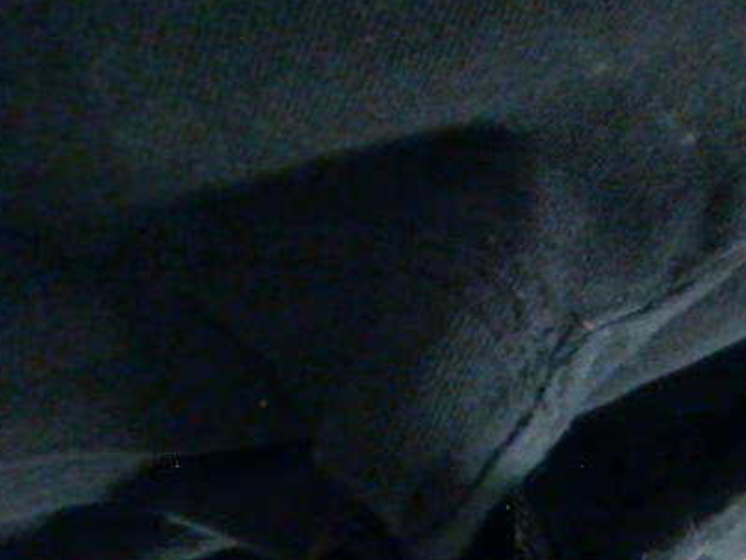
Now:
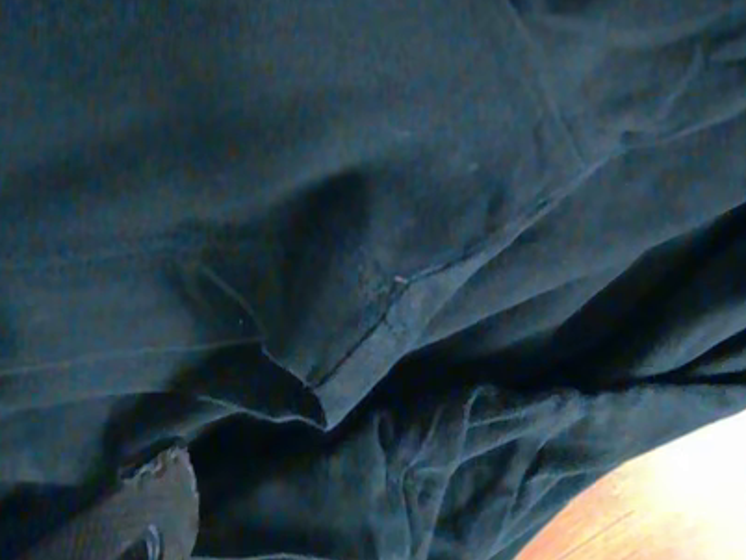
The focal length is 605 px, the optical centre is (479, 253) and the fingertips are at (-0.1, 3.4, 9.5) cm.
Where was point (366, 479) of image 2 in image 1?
out of view
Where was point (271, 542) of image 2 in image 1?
out of view
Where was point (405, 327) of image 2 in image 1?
[562, 409]
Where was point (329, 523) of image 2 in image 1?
out of view
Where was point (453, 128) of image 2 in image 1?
[689, 65]
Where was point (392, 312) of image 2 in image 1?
[554, 385]
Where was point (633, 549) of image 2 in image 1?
out of view
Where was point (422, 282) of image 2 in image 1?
[607, 332]
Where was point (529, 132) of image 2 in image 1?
out of view
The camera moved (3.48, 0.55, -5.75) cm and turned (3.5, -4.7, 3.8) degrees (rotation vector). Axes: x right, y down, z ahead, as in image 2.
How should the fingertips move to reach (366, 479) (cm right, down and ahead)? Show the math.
Same point in image 1: out of view, so can't triangulate
Estimated depth: about 14.8 cm
Right of the camera = (x - centre x) * depth / focal length = (366 - 479) * 14.8 / 605 = -2.8 cm
Down from the camera = (y - centre y) * depth / focal length = (479 - 253) * 14.8 / 605 = 5.5 cm
From the fingertips = (right, down, depth) - fingertips = (-2.8, 5.5, 14.8) - (-0.1, 3.4, 9.5) = (-2.7, 2.1, 5.3) cm
Would closing now pinch that exact spot? no
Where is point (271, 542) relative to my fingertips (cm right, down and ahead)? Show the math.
Same point in image 1: out of view, so can't triangulate
Estimated depth: about 14.0 cm
Right of the camera = (x - centre x) * depth / focal length = (271 - 479) * 14.0 / 605 = -4.8 cm
Down from the camera = (y - centre y) * depth / focal length = (542 - 253) * 14.0 / 605 = 6.7 cm
From the fingertips = (right, down, depth) - fingertips = (-4.8, 6.7, 14.0) - (-0.1, 3.4, 9.5) = (-4.7, 3.3, 4.5) cm
Would closing now pinch that exact spot? no
